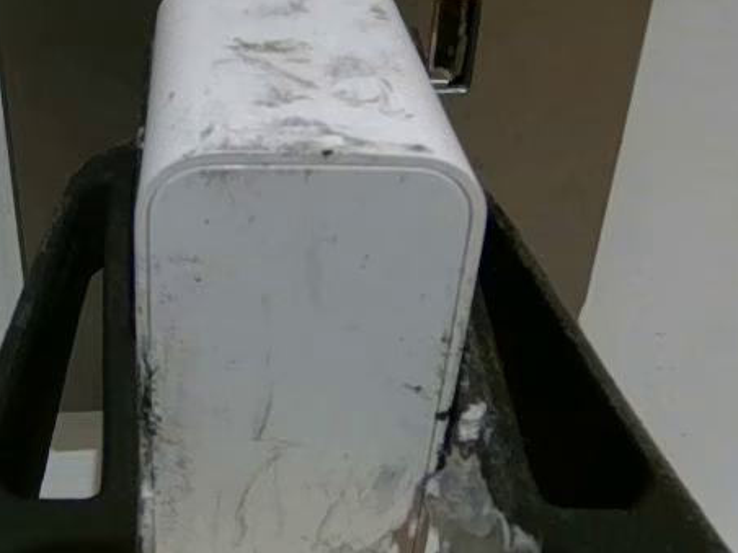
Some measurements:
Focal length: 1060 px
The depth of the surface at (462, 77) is 14.9 centimeters.
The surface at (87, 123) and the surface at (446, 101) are 5.0 centimeters apart.
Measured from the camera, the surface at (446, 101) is 15.1 centimeters away.
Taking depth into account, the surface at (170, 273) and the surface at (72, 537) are 2.6 centimeters apart.
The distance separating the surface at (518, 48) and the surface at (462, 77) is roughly 0.8 centimeters.
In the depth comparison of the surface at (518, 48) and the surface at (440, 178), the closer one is the surface at (440, 178).
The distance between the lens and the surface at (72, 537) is 7.6 centimeters.
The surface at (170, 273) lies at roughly 9.2 centimeters from the camera.
